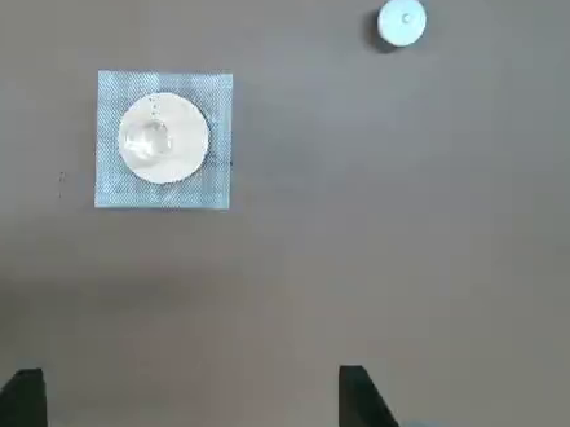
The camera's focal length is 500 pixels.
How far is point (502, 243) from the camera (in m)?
0.594
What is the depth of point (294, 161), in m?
0.590
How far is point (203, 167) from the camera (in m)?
0.467
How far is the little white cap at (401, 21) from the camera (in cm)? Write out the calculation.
Physical size ≈ 5.1 cm
Opposite edges: (378, 21), (425, 21)
Size in pixels = 425 − 378 = 47 px
Distance from the camera = focal length × physical size ÷ size in pixels = 500 × 5.1 ÷ 47 = 54.3 cm
